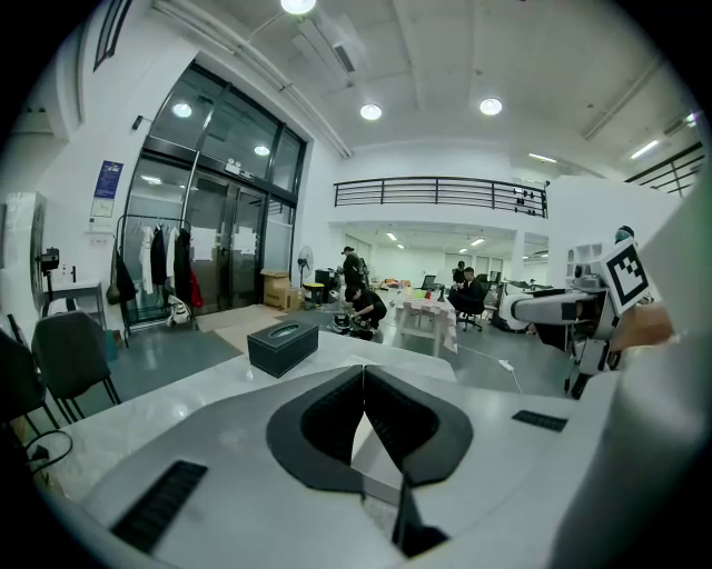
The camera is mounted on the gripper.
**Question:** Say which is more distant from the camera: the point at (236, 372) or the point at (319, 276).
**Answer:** the point at (319, 276)

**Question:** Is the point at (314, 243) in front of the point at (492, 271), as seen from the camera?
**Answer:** yes

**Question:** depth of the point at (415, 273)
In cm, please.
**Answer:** 688cm

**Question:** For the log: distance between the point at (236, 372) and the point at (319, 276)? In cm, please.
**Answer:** 388cm

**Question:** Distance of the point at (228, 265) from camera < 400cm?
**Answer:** yes

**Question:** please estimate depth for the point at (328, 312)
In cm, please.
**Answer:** 342cm

